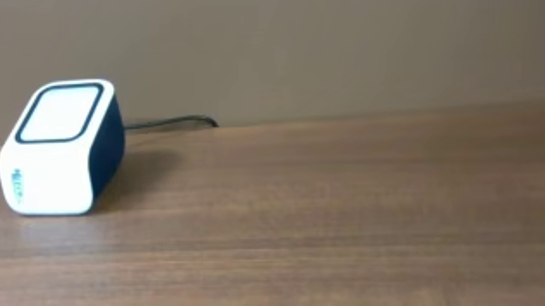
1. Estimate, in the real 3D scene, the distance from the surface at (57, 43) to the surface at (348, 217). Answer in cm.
37.1 centimeters
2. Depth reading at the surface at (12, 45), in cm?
59.9 centimeters
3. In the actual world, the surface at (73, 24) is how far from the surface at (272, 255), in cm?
34.7 centimeters
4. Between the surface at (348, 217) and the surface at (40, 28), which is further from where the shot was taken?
the surface at (40, 28)
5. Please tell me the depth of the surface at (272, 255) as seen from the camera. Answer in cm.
41.0 centimeters
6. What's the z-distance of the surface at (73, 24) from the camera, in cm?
58.6 centimeters
